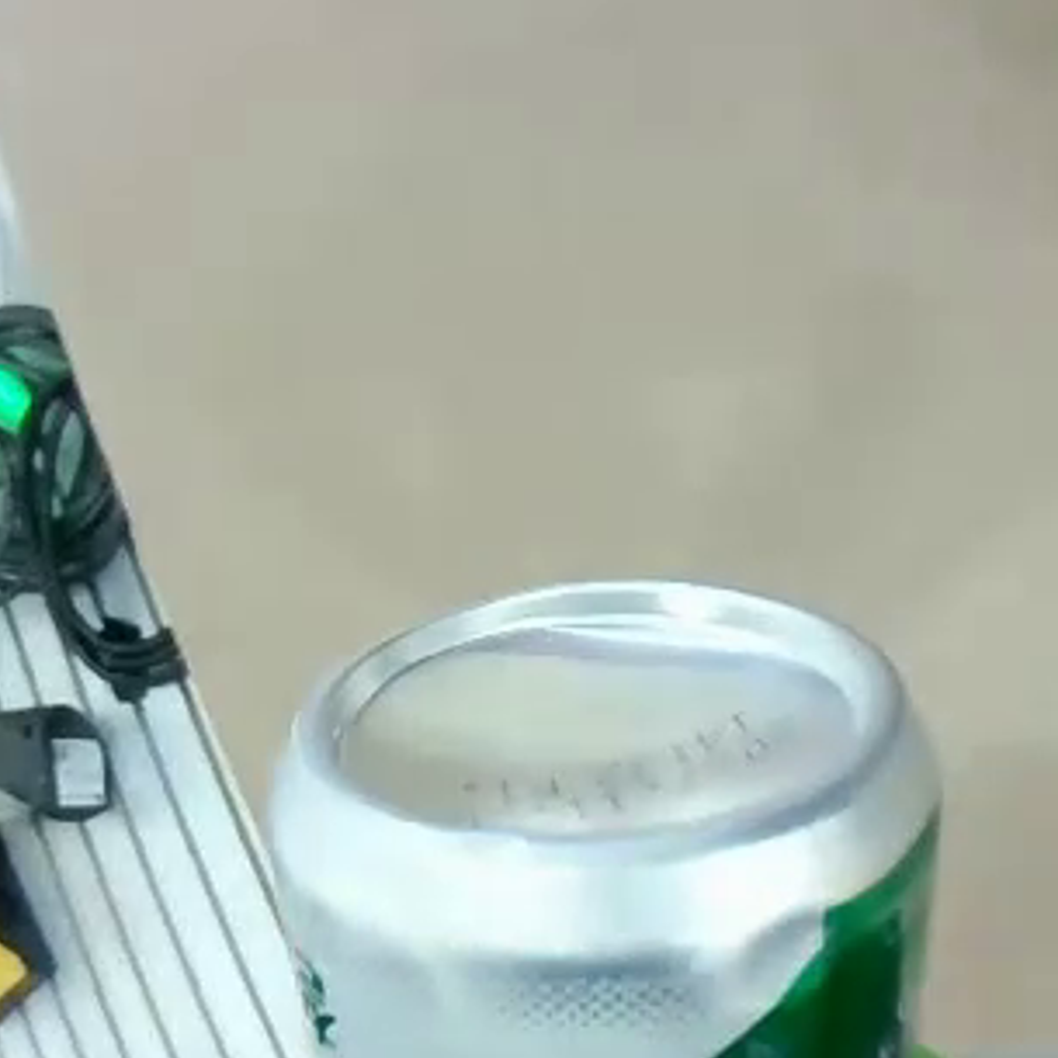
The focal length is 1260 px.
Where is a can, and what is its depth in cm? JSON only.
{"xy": [605, 837], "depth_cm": 7.8}
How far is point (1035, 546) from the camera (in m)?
0.259
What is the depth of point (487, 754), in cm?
9.0
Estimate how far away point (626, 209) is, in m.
0.320
